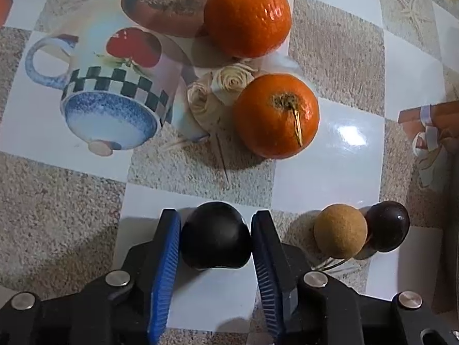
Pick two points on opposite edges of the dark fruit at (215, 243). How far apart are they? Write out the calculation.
Actual size ≈ 2.7 cm
Endpoints: (215, 201), (216, 268)
Size in the image = √((216 − 215)² + (268 − 201)²) = 67 px
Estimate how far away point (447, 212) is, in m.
0.17
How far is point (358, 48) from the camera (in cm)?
17.4
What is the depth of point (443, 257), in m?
0.16
